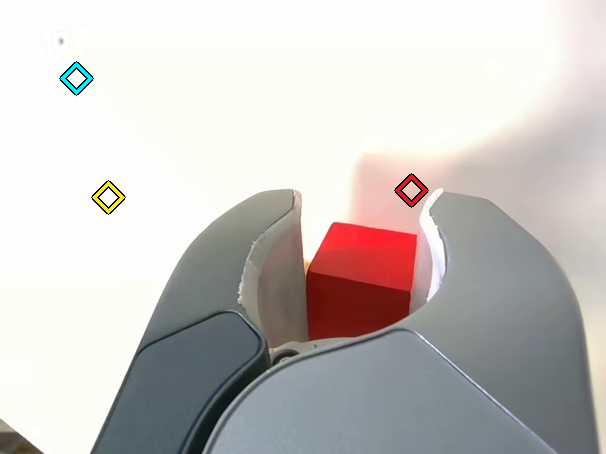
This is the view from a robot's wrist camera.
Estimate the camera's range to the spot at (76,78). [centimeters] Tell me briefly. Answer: 22.0 cm or so.
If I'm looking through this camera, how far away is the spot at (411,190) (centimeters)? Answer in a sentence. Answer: It's about 18.3 cm away.
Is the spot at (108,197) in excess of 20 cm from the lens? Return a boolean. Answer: True
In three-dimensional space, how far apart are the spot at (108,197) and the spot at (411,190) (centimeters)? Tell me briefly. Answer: Approximately 20.1 cm.
